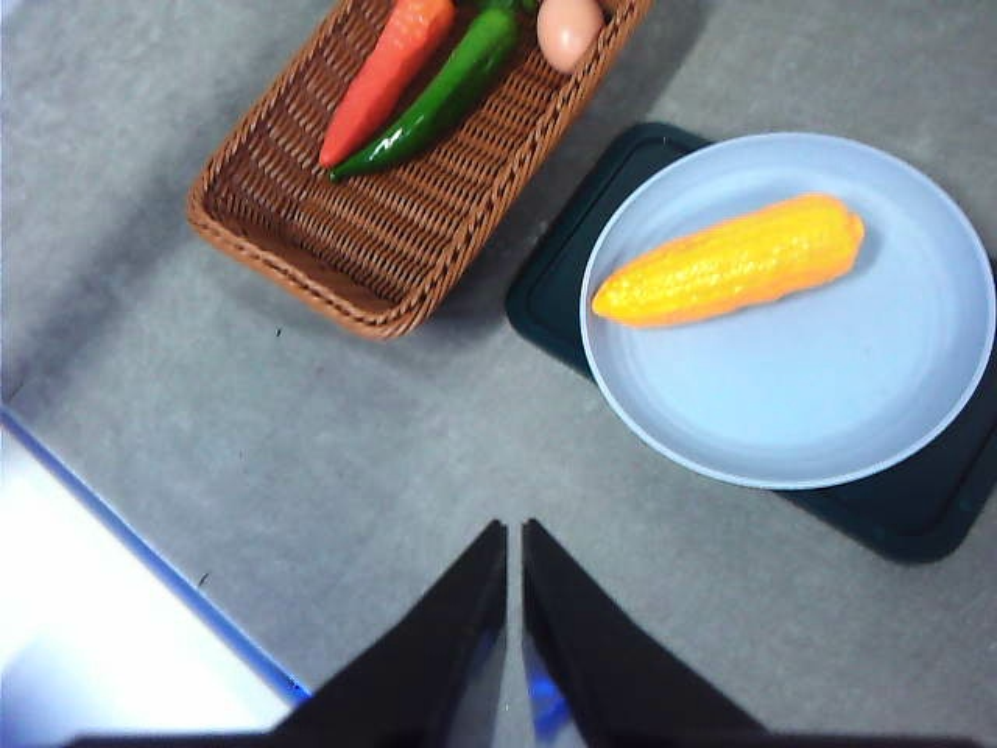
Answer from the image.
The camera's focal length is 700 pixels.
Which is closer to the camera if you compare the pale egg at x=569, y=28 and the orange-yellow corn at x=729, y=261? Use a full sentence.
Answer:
Checking the pale egg at x=569, y=28 against the orange-yellow corn at x=729, y=261, the one with less depth is the orange-yellow corn.
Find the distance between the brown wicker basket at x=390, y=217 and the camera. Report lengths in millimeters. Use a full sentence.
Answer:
Seen from the camera, the brown wicker basket at x=390, y=217 lies at a depth of 464 mm.
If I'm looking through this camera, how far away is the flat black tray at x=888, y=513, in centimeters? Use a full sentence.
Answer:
In camera coordinates, the flat black tray at x=888, y=513 has a depth of 33.9 cm.
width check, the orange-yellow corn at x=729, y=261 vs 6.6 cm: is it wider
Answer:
No
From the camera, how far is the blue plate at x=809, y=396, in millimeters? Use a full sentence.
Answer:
The z-distance from the camera to the blue plate at x=809, y=396 is 362 mm.
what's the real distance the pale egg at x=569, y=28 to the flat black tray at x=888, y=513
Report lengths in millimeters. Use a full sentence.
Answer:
The Euclidean distance from the pale egg at x=569, y=28 to the flat black tray at x=888, y=513 measures 327 mm.
